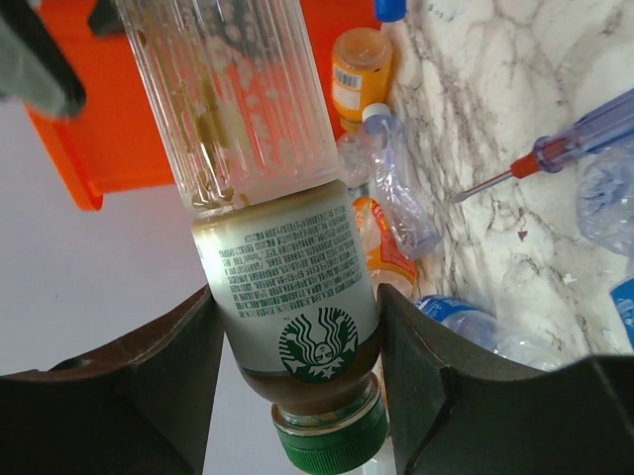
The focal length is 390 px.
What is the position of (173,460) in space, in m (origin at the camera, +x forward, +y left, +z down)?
(0.087, 0.033, 0.049)

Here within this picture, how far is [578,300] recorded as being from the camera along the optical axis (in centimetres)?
24.6

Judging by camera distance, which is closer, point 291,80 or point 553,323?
point 291,80

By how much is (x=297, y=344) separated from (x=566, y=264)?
219 millimetres

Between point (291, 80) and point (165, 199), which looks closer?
point (291, 80)

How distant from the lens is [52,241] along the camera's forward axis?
66.6cm

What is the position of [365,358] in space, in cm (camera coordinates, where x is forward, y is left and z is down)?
(11.9, -1.4, 3.6)

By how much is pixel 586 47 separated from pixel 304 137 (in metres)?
0.207

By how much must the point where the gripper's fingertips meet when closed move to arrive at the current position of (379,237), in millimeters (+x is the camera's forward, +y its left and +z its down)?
(278, -72, -25)

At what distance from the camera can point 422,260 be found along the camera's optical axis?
0.428 meters

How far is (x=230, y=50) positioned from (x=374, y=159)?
1.167ft

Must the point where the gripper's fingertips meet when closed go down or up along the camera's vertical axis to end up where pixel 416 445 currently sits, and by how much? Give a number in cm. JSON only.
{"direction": "down", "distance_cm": 2.6}

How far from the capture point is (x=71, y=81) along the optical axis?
0.287ft

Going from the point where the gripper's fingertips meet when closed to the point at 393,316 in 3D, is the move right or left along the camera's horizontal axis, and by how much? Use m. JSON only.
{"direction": "right", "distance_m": 0.028}

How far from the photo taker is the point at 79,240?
67.9 cm

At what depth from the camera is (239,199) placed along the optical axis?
0.107 m

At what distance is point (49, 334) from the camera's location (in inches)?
25.81

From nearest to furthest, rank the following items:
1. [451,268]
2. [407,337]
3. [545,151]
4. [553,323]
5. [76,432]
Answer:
[76,432]
[407,337]
[545,151]
[553,323]
[451,268]

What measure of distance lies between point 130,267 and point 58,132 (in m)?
0.340

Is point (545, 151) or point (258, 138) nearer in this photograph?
point (258, 138)

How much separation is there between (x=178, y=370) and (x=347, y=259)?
0.181ft

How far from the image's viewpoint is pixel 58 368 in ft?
0.243

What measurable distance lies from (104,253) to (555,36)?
2.337ft

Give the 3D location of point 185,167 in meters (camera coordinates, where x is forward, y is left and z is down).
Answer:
(0.109, 0.038, -0.021)

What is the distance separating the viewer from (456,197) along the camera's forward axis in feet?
1.080

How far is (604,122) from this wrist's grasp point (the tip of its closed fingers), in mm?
181

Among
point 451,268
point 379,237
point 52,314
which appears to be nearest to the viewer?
point 451,268
